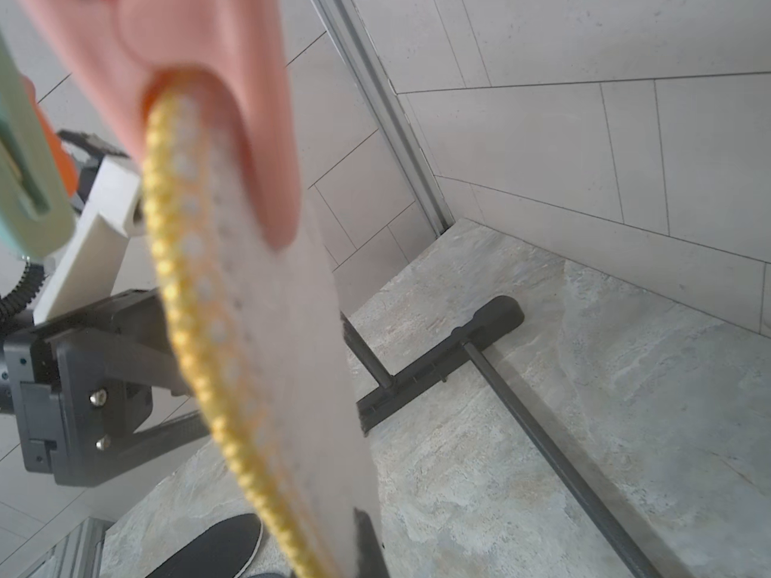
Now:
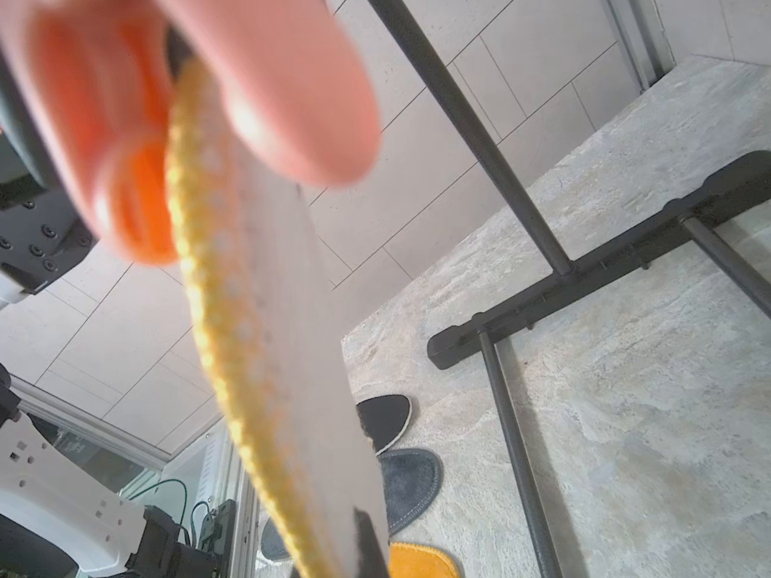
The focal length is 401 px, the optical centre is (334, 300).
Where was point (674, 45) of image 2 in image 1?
[452, 208]
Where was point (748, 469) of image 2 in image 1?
[517, 551]
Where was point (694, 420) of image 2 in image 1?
[482, 513]
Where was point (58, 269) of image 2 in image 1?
moved
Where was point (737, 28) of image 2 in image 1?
[483, 207]
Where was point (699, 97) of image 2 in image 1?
[469, 248]
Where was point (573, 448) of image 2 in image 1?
[401, 552]
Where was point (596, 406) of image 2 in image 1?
[417, 508]
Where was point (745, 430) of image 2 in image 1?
[512, 517]
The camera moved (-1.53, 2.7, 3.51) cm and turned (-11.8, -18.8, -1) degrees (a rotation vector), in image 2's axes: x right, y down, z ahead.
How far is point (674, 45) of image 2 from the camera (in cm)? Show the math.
Same point in image 1: (452, 208)
Lens distortion: small, but non-square pixels can throw off triangulation
Estimated depth ≈ 45.7 cm
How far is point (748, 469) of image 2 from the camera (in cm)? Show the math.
Same point in image 1: (517, 551)
Lens distortion: small, but non-square pixels can throw off triangulation
Estimated depth ≈ 24.0 cm
